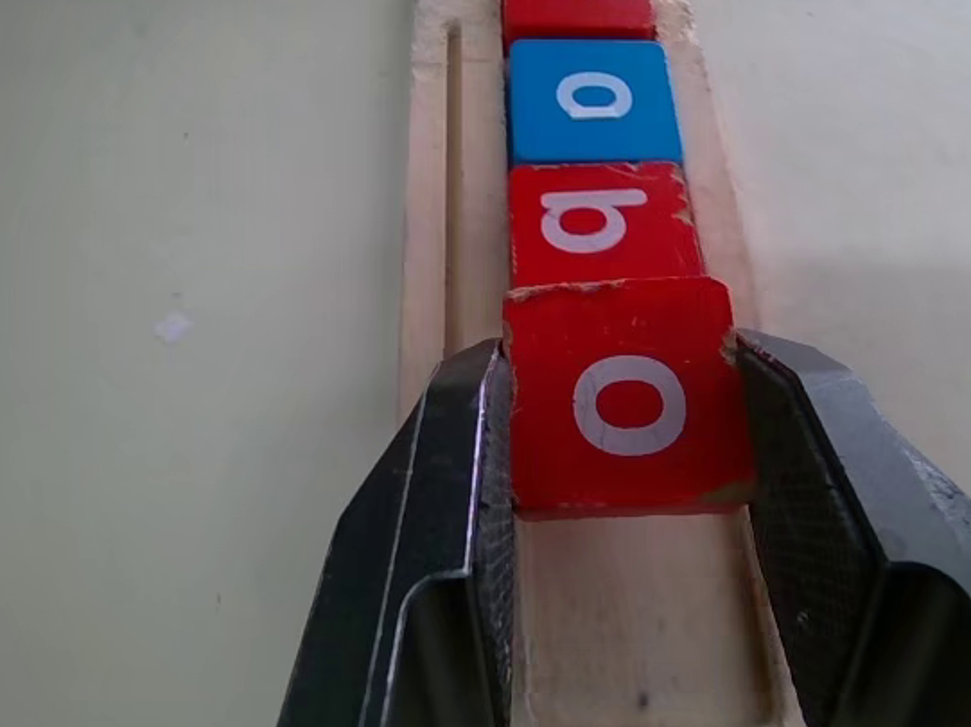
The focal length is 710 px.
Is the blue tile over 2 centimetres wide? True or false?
true
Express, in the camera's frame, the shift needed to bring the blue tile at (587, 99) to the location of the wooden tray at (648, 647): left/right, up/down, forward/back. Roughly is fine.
right 1 centimetre, down 9 centimetres and back 4 centimetres
